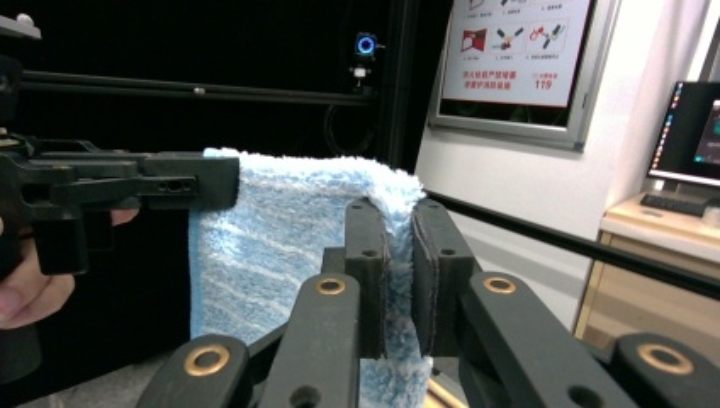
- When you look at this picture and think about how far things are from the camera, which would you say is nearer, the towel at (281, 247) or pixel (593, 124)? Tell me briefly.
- The towel at (281, 247).
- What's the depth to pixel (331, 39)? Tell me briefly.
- Pixel (331, 39) sits about 1289mm away.
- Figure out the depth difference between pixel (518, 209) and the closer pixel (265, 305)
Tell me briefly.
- Estimated 1200mm.
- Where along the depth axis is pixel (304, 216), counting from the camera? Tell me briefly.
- Around 151mm.
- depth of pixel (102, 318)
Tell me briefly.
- I'd say 1164mm.
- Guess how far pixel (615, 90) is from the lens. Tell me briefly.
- About 1105mm.
